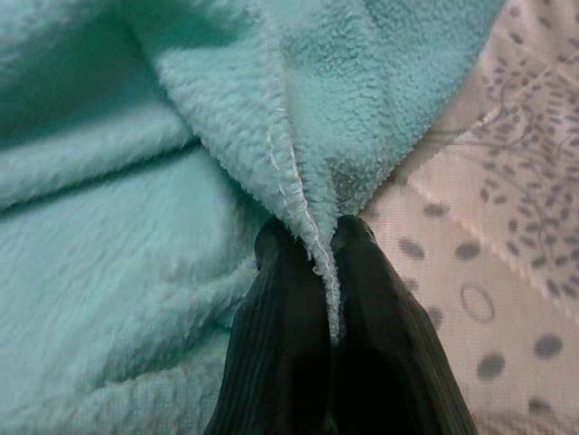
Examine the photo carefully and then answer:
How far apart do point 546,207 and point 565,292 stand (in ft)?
0.085

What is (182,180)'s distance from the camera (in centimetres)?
8.7

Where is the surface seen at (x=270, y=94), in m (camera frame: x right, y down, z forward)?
(-0.004, -0.027, 0.083)

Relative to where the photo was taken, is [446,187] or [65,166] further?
[446,187]

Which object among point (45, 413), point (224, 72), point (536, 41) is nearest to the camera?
point (45, 413)

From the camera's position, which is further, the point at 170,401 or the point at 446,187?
the point at 446,187

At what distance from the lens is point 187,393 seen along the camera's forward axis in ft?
0.211

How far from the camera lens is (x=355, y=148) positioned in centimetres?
10.0

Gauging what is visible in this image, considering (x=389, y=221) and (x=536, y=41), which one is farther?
(x=536, y=41)

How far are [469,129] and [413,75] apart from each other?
2.5cm

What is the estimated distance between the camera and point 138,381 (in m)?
0.064

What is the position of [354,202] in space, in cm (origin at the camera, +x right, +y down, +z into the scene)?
(1.8, -0.3, 10.1)

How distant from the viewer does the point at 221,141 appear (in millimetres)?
81

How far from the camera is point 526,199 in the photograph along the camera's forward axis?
0.110 m

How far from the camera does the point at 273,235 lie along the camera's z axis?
0.078m

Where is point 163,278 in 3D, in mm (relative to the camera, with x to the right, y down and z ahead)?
(-26, 13, 77)

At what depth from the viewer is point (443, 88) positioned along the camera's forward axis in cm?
11.8

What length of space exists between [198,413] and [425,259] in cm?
6.4

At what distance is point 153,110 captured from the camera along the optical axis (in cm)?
8.7

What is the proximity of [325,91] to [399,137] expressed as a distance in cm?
2.7

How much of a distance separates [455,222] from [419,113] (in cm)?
3.5

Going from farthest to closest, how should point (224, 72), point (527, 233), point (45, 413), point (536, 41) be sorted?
point (536, 41)
point (527, 233)
point (224, 72)
point (45, 413)
